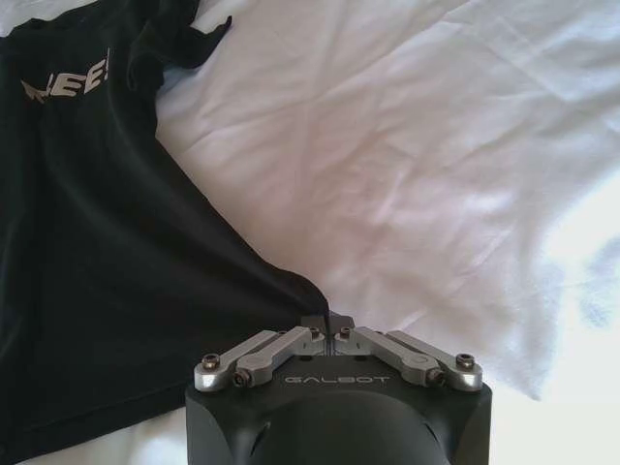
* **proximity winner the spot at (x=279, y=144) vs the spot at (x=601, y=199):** the spot at (x=601, y=199)
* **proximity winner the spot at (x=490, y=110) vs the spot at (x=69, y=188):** the spot at (x=490, y=110)
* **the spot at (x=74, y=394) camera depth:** 10.1 in
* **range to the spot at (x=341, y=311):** 9.5 in
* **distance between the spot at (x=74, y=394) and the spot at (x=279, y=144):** 9.5 in
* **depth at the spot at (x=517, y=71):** 10.9 in
